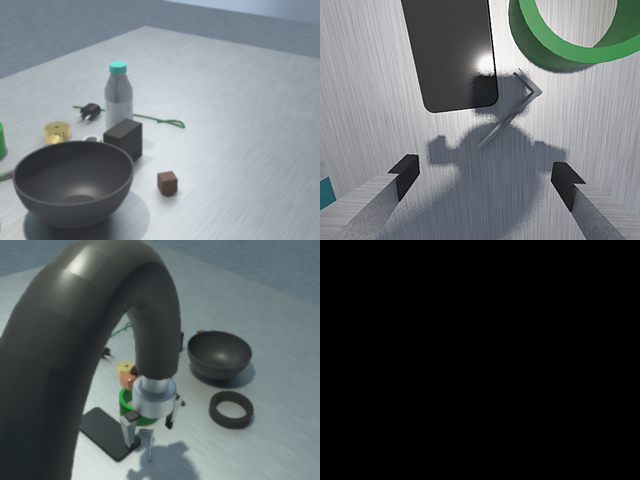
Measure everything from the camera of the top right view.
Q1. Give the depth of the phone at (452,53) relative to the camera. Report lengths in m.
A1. 0.134 m

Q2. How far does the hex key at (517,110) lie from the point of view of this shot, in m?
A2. 0.143 m

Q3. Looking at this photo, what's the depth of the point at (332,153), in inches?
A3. 7.0 in

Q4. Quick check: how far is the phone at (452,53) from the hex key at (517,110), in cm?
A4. 7.5 cm

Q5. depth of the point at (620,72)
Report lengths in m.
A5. 0.134 m

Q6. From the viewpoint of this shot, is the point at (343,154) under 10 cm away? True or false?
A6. False

